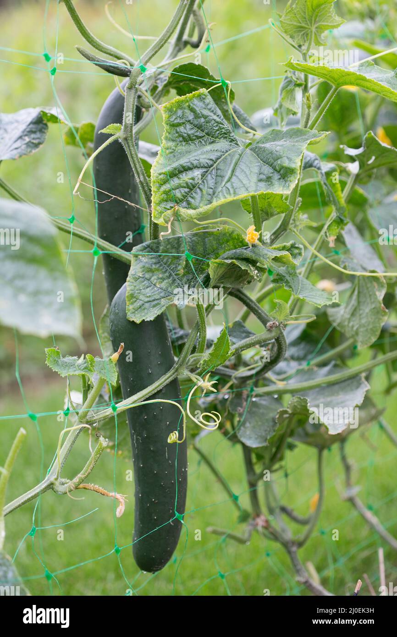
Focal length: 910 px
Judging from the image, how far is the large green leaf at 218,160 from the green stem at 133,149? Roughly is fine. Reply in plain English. Looks like 67 mm.
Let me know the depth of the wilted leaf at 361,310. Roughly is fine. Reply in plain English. 866 mm.
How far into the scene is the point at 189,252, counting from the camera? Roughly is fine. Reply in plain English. Estimated at 725 mm.
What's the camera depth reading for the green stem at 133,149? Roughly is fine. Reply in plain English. Depth: 691 mm.
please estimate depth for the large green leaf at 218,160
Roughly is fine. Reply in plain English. Maybe 678 mm.
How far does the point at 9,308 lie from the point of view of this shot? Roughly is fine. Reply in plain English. Around 506 mm.
